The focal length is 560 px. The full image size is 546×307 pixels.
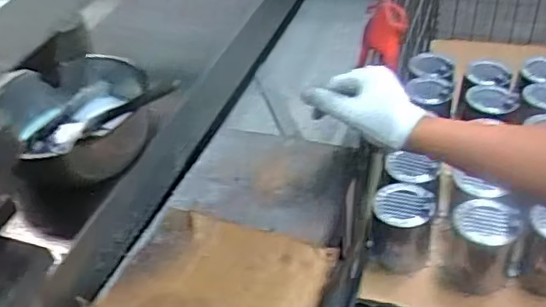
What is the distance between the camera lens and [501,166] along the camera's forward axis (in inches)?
23.03

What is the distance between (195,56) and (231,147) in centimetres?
16.0

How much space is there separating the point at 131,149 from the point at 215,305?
194 millimetres

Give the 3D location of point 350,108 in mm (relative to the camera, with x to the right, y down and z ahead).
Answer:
(79, -45, 567)

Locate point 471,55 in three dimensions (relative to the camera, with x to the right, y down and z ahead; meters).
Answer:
(0.500, -0.248, 1.408)

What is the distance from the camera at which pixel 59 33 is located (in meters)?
0.397

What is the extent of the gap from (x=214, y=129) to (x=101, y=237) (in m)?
0.258

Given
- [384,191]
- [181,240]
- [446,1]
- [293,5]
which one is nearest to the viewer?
[181,240]

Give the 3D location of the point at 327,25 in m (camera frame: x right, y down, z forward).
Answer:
(0.105, -0.244, 1.067)

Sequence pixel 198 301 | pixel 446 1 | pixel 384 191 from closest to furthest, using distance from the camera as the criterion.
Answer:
pixel 198 301, pixel 384 191, pixel 446 1

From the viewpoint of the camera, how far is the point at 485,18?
1.381m

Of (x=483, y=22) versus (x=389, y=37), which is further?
(x=483, y=22)

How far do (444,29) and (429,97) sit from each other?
0.488 meters

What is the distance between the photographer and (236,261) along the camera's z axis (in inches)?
22.96

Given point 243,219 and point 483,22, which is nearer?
point 243,219

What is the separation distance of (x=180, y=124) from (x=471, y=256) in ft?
1.510

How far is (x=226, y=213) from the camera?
64.7cm

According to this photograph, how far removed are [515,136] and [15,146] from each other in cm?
46.8

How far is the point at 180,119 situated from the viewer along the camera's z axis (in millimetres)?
780

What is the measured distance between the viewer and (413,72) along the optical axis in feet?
3.353

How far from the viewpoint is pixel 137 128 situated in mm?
599

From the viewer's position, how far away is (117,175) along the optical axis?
626 mm

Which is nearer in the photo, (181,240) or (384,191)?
(181,240)
